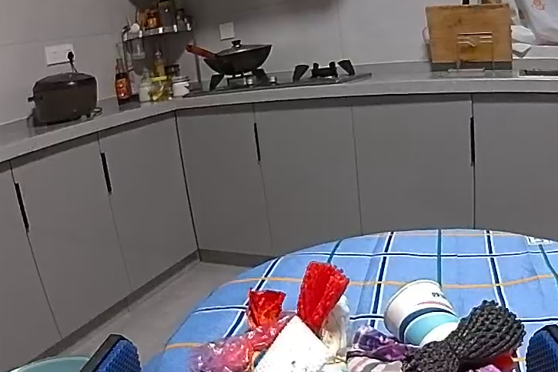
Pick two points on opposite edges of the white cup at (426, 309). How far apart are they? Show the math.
True size ≈ 6.5 cm
Endpoints: (391, 332), (445, 298)
Size in the image = √((445 - 391)² + (332 - 298)²) = 64 px
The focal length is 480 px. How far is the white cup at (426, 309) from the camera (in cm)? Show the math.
Depth = focal length · true size / size in the image = 480 · 6.5 / 64 = 48.8 cm
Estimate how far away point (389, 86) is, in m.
1.58
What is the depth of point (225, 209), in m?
2.04
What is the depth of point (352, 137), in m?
1.71
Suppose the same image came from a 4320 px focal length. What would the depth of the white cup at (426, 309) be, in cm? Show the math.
Depth = focal length · true size / size in the image = 4320 · 6.5 / 64 = 438.8 cm
